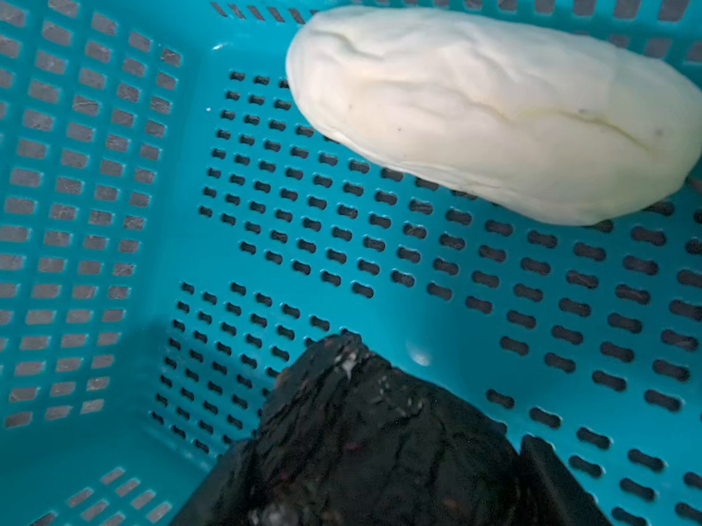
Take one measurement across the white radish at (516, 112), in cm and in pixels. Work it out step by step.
Physical size ≈ 12.1 cm
Edge pixels: (294, 36), (690, 172)
Size in pixels = √((690 − 294)² + (172 − 36)²) = 419 px
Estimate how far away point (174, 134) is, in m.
0.197
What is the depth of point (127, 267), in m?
0.194
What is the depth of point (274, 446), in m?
0.079
